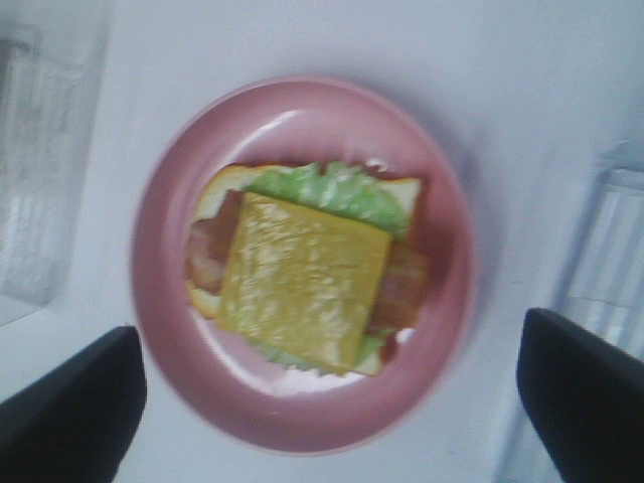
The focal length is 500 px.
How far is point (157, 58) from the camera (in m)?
0.328
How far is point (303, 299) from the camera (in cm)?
26.9
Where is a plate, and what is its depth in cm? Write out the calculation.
Location: (285, 120)
Endpoints: (221, 428), (385, 100)
Size in pixels = √((385 − 221)² + (428 − 100)²) = 367 px
True size ≈ 20.8 cm
Distance = focal length × true size / size in pixels = 500 × 20.8 / 367 = 28.3 cm
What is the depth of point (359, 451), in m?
0.299
